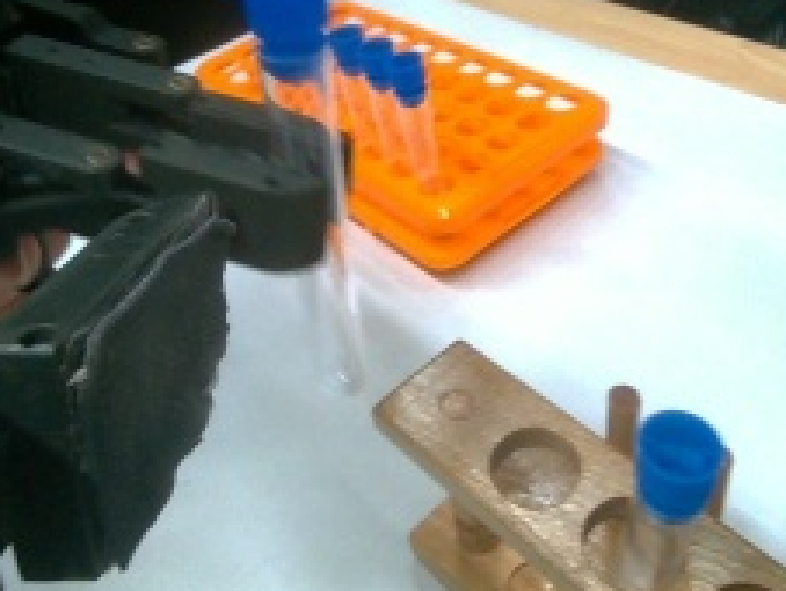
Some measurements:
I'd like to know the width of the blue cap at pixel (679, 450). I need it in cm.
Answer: 1.5 cm.
